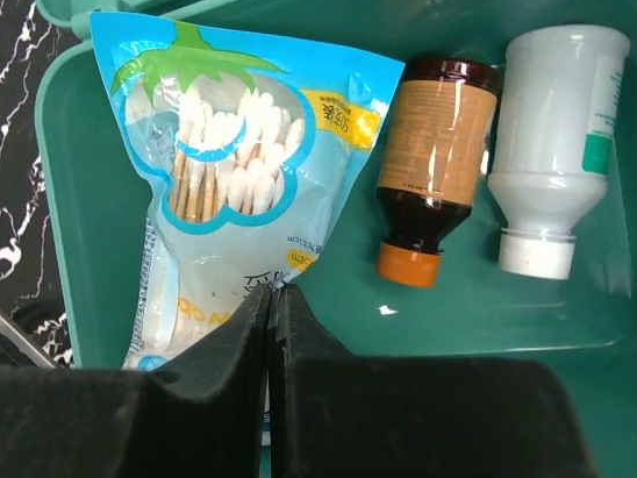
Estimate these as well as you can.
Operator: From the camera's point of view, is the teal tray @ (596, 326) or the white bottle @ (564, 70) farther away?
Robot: My answer is the teal tray.
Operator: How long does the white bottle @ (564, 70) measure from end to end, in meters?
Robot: I make the white bottle @ (564, 70) about 0.10 m.
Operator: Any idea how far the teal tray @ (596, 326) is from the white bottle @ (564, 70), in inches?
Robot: That's roughly 5 in.
